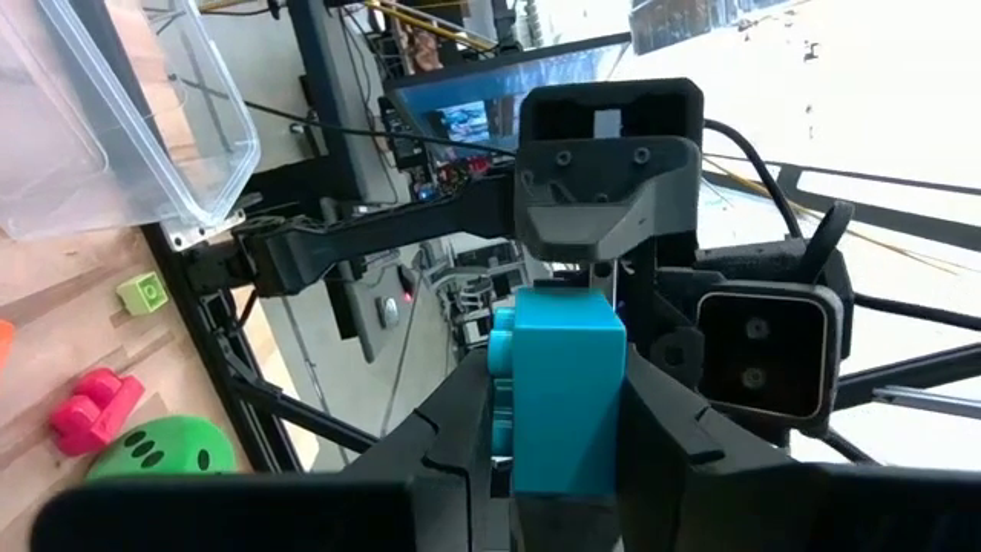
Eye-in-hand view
how long is the thing, the blue block at (567,345)
[m]

~0.041 metres

Determine whether the green die at (178,445) or the green block at (141,292) is closer to the camera.

The green die

How far off is the blue block at (567,345) from whoever took this picture, in m?

~0.087 metres

Quick check: width of the blue block at (567,345), in m?

~0.018 metres

